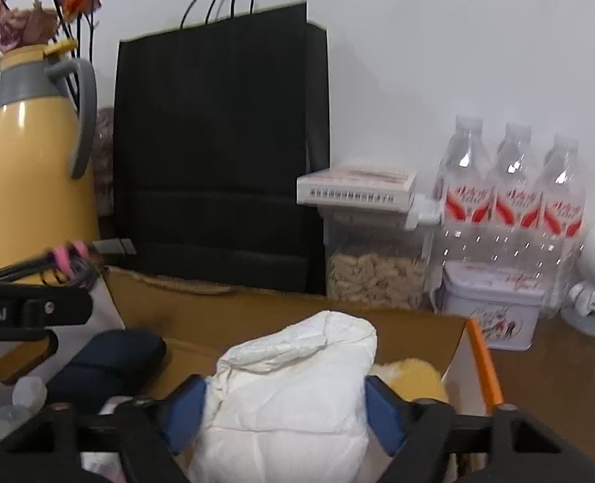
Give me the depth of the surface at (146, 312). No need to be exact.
0.32 metres

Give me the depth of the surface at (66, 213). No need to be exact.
0.34 metres

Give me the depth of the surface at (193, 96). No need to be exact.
0.39 metres

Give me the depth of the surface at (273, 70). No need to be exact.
0.35 metres

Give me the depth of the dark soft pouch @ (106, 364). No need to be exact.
0.24 metres

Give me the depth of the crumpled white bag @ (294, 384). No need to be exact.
0.12 metres

